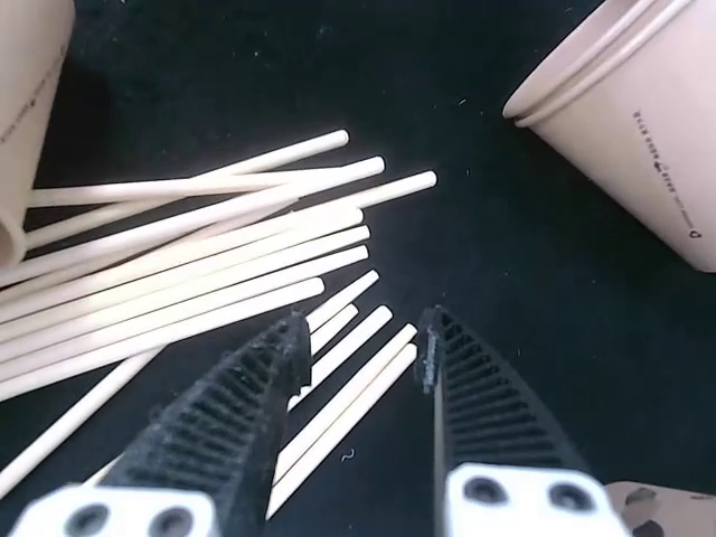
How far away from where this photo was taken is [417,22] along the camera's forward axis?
0.662 ft

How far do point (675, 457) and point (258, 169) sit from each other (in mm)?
181

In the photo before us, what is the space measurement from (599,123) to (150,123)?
0.148m

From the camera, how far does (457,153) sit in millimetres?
193

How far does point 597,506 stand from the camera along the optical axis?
7.4cm

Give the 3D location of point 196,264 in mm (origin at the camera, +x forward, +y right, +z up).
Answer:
(166, -51, -1)

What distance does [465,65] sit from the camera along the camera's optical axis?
0.660 ft

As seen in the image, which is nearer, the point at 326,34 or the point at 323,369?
the point at 323,369

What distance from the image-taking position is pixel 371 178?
187mm

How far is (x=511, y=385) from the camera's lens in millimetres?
103

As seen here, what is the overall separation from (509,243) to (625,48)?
7.3 centimetres

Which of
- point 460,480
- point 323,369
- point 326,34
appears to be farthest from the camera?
point 326,34

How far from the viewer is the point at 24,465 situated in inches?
5.99

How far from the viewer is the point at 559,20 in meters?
0.211

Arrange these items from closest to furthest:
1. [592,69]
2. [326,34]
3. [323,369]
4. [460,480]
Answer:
1. [460,480]
2. [592,69]
3. [323,369]
4. [326,34]

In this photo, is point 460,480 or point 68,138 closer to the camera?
point 460,480

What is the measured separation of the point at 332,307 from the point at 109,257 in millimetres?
75

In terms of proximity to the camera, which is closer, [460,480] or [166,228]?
[460,480]

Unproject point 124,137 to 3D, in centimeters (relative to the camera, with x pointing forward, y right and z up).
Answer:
(17.7, -7.9, 4.3)

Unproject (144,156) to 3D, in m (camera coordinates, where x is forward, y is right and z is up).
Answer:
(0.177, -0.072, 0.036)

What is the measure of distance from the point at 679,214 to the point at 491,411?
0.360ft

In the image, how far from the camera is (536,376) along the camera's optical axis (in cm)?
18.1

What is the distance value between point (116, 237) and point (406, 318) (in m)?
0.100
